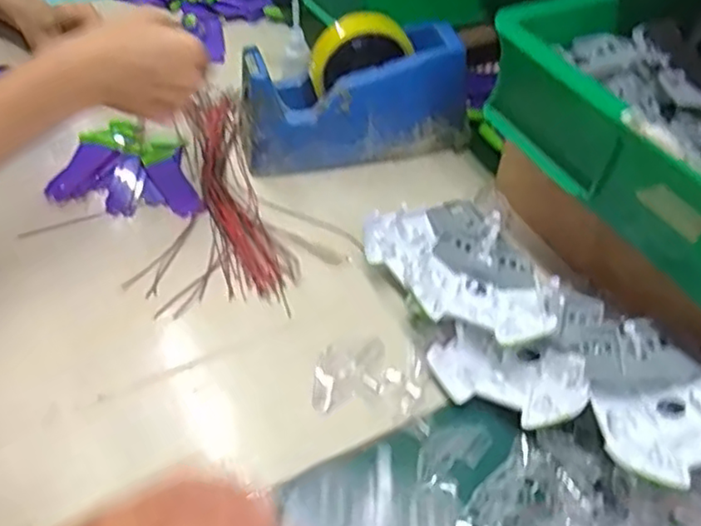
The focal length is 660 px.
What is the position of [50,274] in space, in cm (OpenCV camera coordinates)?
(-23.0, 0.9, 50.1)

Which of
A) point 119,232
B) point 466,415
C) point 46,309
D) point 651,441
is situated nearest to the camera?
point 651,441

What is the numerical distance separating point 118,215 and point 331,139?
190mm

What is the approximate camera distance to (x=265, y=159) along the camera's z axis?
0.56m

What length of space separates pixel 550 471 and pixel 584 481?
0.062ft

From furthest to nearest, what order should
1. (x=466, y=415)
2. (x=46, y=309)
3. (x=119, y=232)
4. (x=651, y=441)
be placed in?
1. (x=119, y=232)
2. (x=46, y=309)
3. (x=466, y=415)
4. (x=651, y=441)

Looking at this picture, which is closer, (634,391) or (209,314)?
(634,391)

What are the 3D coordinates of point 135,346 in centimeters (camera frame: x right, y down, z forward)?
(-15.1, 5.8, 46.1)

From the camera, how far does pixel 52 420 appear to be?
16.49 inches

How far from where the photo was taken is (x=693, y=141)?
44.2cm

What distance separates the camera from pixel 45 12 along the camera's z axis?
72.1cm

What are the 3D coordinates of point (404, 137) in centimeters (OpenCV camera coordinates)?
(4.9, -11.3, 59.0)

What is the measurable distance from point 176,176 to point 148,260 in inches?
3.78

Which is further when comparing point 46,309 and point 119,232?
point 119,232

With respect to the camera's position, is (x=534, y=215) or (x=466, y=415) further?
(x=534, y=215)

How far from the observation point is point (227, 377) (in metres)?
0.45

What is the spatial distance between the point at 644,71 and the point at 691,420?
237 millimetres

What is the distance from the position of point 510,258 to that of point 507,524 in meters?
0.20

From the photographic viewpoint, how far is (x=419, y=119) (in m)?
0.58

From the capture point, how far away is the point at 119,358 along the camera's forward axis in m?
0.45

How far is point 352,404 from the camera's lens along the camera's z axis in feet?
1.42

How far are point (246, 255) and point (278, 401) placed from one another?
5.16 inches

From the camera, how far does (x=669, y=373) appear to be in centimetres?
41.2
